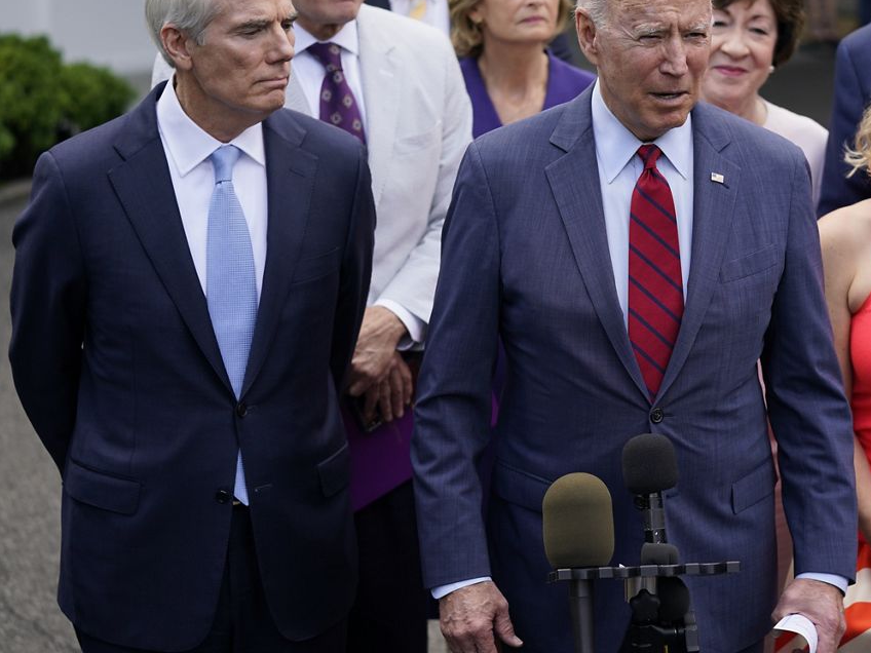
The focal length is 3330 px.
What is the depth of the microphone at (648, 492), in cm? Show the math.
Edges: (646, 433), (661, 543)
Actual span across the view: about 18.5 cm
Span in pixels = sqrt((661 - 646)^2 + (543 - 433)^2) = 111 px
Depth = focal length * actual span / span in pixels = 3330 * 18.5 / 111 = 555.0 cm
